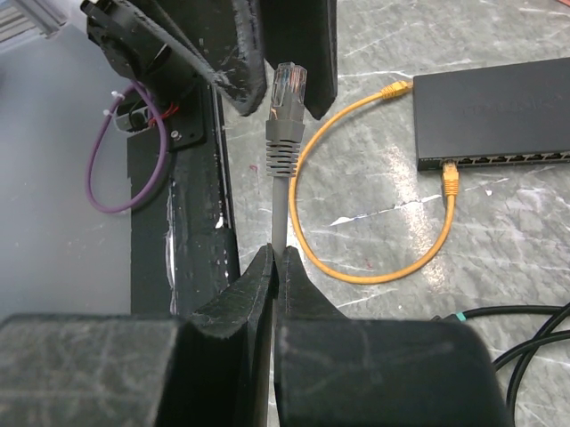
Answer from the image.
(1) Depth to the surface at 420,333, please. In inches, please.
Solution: About 1.3 inches.
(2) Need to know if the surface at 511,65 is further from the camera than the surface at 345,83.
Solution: No.
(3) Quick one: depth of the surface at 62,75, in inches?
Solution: About 22.8 inches.
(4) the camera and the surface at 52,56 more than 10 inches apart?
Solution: Yes.
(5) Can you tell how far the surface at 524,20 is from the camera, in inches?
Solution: About 15.0 inches.
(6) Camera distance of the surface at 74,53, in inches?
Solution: About 23.4 inches.
